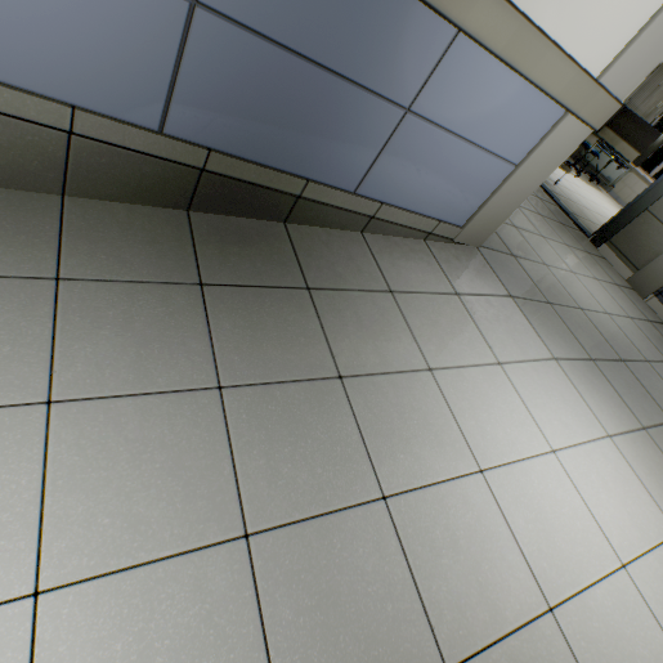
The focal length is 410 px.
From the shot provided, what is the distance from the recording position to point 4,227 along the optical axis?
1.56 metres

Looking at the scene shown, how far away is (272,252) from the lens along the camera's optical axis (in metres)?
2.06

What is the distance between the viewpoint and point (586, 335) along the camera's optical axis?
300 cm

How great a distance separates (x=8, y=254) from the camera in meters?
1.50

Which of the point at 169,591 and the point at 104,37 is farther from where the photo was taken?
the point at 104,37

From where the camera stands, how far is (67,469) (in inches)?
46.4

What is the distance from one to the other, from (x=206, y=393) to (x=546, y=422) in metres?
1.67

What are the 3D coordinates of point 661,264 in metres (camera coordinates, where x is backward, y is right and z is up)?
(-4.47, 3.67, 0.75)

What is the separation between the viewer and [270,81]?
1.64m

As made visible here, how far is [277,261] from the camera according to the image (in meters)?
2.03

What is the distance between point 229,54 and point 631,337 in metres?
3.74

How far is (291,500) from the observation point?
1.36 metres

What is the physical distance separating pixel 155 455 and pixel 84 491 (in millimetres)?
196

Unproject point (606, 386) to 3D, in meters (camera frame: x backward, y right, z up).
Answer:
(-2.61, 1.77, -0.35)

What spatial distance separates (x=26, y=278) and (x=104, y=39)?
86 cm

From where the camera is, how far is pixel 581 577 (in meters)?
1.61

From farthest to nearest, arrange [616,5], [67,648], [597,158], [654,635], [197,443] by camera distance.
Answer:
[597,158] → [616,5] → [654,635] → [197,443] → [67,648]

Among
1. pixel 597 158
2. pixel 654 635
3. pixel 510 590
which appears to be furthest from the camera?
pixel 597 158

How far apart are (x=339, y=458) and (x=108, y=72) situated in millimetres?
1614

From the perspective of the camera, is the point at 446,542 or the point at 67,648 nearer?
the point at 67,648

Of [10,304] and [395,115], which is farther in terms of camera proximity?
[395,115]

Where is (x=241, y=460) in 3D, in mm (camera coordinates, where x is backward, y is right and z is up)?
(-1378, -295, -421)

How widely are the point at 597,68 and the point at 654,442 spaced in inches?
84.4
